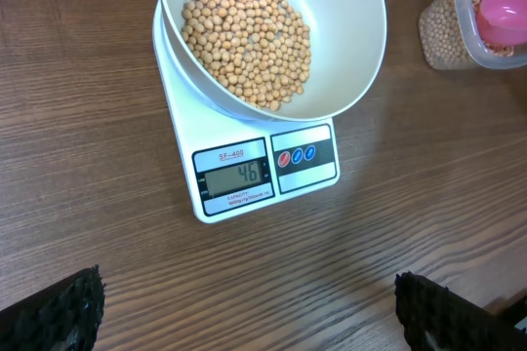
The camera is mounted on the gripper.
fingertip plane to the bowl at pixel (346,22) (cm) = 21.9
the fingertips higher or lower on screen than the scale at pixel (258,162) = lower
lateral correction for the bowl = right
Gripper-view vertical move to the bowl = up
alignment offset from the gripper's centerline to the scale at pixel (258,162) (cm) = right 0.1, down 3.9
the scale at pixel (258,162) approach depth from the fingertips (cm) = 18.4
